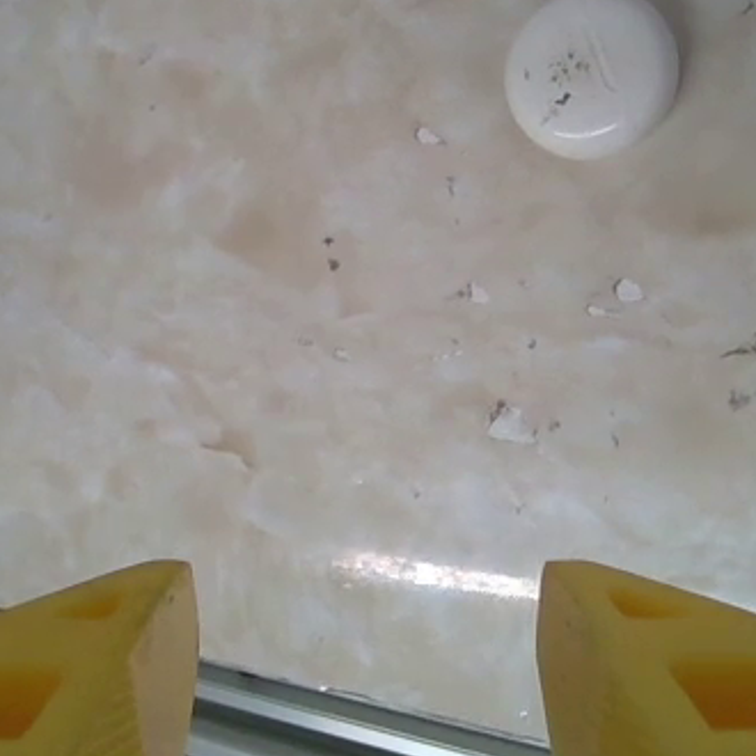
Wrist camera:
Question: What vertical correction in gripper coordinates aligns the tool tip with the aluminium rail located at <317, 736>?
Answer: Down: 22.8 centimetres.

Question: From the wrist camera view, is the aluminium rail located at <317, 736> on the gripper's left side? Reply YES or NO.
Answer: YES.

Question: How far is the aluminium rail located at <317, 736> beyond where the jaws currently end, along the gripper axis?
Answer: 15.3 centimetres.

